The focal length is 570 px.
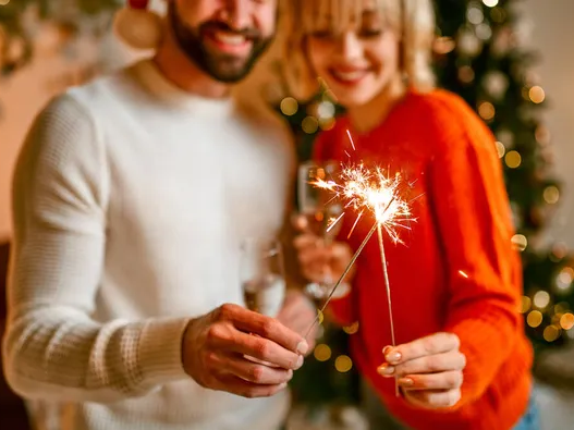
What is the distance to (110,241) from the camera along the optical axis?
70cm

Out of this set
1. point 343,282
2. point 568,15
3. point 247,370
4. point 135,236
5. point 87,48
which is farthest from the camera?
point 87,48

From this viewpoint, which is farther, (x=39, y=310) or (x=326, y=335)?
(x=326, y=335)

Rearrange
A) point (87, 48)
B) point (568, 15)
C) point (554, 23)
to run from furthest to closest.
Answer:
point (87, 48) → point (554, 23) → point (568, 15)

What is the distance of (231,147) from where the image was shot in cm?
76

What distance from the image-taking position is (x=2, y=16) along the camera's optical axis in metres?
1.31

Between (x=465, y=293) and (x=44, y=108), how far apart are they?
21.2 inches

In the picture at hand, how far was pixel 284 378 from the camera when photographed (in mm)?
454

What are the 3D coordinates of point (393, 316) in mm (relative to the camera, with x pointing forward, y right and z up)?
(473, 89, -84)

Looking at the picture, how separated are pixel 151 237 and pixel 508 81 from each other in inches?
45.6

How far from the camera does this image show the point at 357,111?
2.04 ft

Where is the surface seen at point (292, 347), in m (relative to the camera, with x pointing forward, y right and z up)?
(0.43, 0.00, -0.10)

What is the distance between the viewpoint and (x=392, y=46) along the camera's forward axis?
591 millimetres

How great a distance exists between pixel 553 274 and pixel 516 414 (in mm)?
1009

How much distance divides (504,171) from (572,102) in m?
0.31

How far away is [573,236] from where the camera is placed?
1409 millimetres

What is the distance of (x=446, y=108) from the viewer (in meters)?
0.56

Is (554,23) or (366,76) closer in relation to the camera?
(366,76)

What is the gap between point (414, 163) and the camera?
483 mm

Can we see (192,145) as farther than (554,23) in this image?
No

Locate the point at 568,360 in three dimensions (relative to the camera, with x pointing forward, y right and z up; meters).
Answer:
(0.96, 0.48, -0.25)

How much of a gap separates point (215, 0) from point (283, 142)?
23 centimetres

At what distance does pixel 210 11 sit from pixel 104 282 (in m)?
0.35
